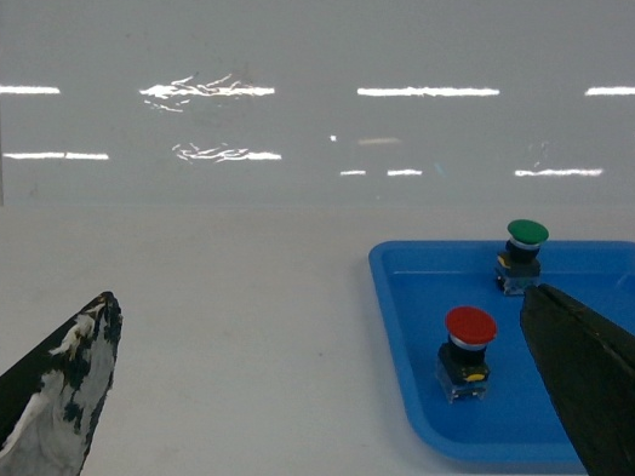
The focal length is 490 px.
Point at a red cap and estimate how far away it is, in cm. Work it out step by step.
Pixel: (468, 323)
Edges: (446, 325), (496, 325)
Size in the image = 496 - 446 = 50 px
Real size ≈ 3.8 cm
Distance from the camera = focal length * real size / size in the image = 490 * 3.8 / 50 = 37.2 cm
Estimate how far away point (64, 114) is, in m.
0.694
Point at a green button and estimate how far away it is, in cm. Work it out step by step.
Pixel: (530, 233)
Edges: (509, 231), (548, 231)
Size in the image = 548 - 509 = 39 px
Real size ≈ 3.8 cm
Distance from the camera = focal length * real size / size in the image = 490 * 3.8 / 39 = 47.7 cm
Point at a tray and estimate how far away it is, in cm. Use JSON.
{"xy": [424, 279], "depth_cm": 53.8}
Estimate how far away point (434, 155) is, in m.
0.696
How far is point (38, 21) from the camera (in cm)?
67.3
